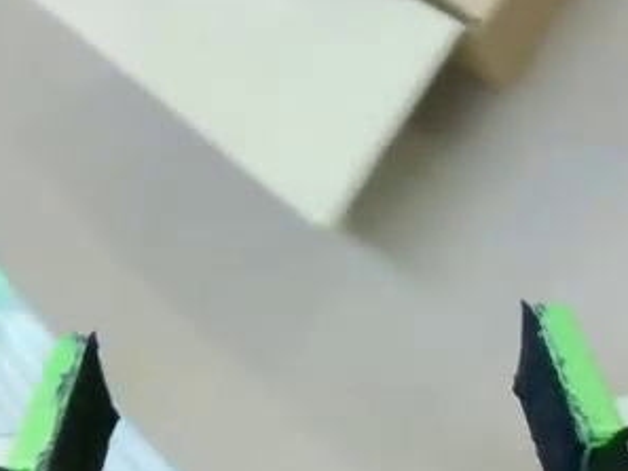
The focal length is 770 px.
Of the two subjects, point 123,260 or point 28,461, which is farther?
point 123,260

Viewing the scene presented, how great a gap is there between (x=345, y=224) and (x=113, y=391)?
0.686ft

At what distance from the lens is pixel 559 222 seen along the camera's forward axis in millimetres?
421

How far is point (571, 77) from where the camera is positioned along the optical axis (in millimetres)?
429

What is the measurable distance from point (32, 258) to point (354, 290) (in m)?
0.274

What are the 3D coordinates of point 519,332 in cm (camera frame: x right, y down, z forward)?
(11.5, 5.6, 42.2)

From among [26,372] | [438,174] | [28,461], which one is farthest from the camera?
[26,372]

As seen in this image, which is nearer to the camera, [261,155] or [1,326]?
[261,155]

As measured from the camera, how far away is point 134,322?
53.4cm

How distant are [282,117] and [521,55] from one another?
0.147 metres

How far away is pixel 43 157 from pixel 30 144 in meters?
0.020

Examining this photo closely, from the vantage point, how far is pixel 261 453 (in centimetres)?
47.6

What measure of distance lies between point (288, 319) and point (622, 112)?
0.781 ft

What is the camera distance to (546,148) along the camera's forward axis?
430mm

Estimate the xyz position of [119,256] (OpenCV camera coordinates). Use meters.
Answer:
(-0.140, 0.017, 0.547)

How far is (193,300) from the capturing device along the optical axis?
0.516 meters

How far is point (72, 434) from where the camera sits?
0.121m

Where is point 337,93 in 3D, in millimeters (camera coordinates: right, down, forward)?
(12, -69, 374)

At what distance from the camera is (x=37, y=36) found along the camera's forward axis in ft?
2.034

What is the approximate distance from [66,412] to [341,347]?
0.352m

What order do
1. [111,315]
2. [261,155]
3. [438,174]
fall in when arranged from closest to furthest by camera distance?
[261,155] < [438,174] < [111,315]

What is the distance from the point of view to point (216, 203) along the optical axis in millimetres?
519
